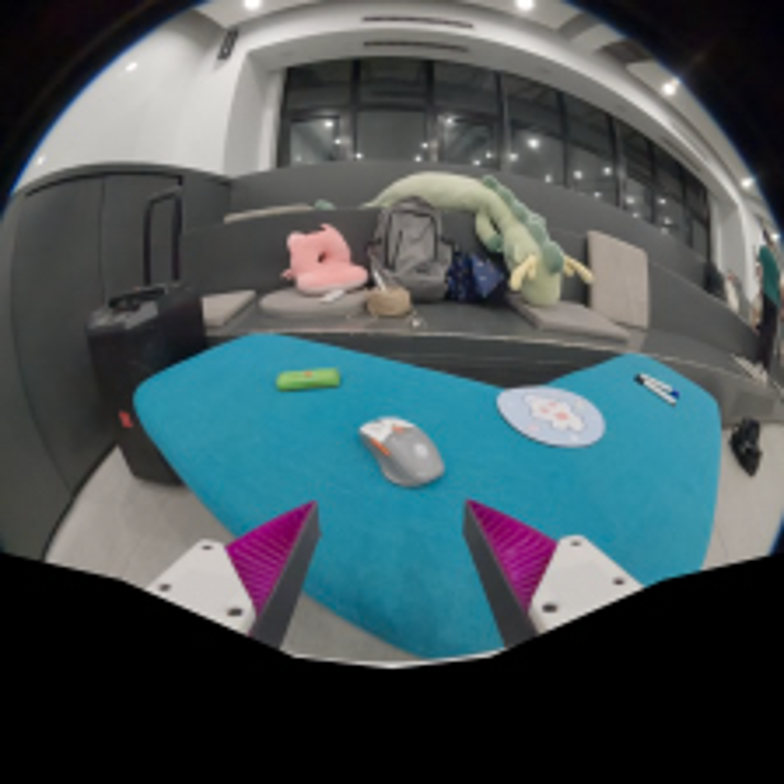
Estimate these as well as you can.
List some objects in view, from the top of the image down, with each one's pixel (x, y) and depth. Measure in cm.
- green dragon plush toy: [509, 229], 105.9 cm
- gray backpack: [407, 250], 110.6 cm
- pink plush pillow: [320, 264], 118.2 cm
- gray cushion: [621, 292], 120.0 cm
- gray cushion: [288, 302], 101.6 cm
- beige pouch: [390, 302], 97.5 cm
- gray cushion: [218, 309], 96.6 cm
- gray cushion: [572, 320], 100.0 cm
- round white mouse pad: [558, 418], 45.0 cm
- gray computer mouse: [400, 449], 34.2 cm

